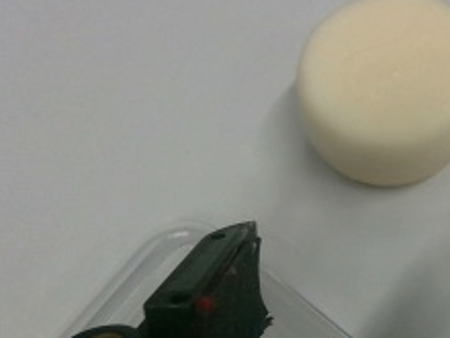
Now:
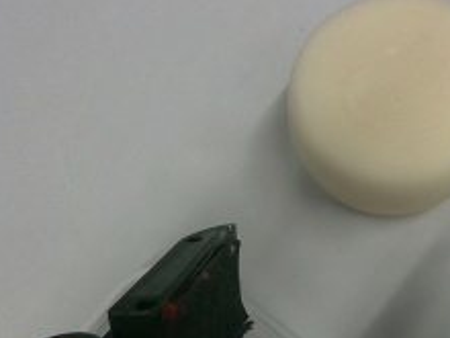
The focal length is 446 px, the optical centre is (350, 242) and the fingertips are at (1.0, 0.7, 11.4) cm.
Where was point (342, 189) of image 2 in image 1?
[344, 155]
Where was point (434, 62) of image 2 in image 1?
[422, 45]
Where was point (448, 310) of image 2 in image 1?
[447, 292]
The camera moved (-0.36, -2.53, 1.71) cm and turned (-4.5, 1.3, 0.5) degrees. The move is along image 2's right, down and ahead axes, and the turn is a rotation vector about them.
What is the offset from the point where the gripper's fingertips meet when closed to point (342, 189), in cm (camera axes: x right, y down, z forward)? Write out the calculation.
In image 1: (344, 155)
Lens distortion: small
Without the rotation = (344, 155) rotated by (4.5, -1.3, -0.5) degrees = (333, 118)
Disparity in y = 118 - 189 = -71 px
Pixels from centre = 118 - 242 = -124 px
Depth = (focal length * move down - pixels from centre * move ahead) / disparity = (446 * (-2.53) - (-124) * 1.71) / (-71) = (-1128.38 - (-212.04)) / (-71) = -916.34 / (-71) = 12.9 cm
Right of the camera = (x - centre x) * depth / focal length = (342 - 350) * 12.9 / 446 = -0.2 cm
Down from the camera = (y - centre y) * depth / focal length = (189 - 242) * 12.9 / 446 = -1.5 cm
Offset = (right, down, depth) - fingertips = (-0.2, -1.5, 12.9) - (1.0, 0.7, 11.4) = (-1.2, -2.2, 1.5) cm
Is that point where the fingertips would close? no
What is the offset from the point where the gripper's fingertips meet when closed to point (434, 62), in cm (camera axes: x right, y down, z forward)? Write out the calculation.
In image 1: (422, 45)
Lens distortion: small
Without the rotation = (422, 45) rotated by (4.5, -1.3, -0.5) degrees = (412, 2)
Disparity in y = 2 - 62 = -60 px
Pixels from centre = 2 - 242 = -240 px
Depth = (focal length * move down - pixels from centre * move ahead) / disparity = (446 * (-2.53) - (-240) * 1.71) / (-60) = (-1128.38 - (-410.4)) / (-60) = -717.98 / (-60) = 12.0 cm
Right of the camera = (x - centre x) * depth / focal length = (434 - 350) * 12.0 / 446 = 2.3 cm
Down from the camera = (y - centre y) * depth / focal length = (62 - 242) * 12.0 / 446 = -4.8 cm
Offset = (right, down, depth) - fingertips = (2.3, -4.8, 12.0) - (1.0, 0.7, 11.4) = (1.3, -5.5, 0.6) cm
Is that point where the fingertips would close? no
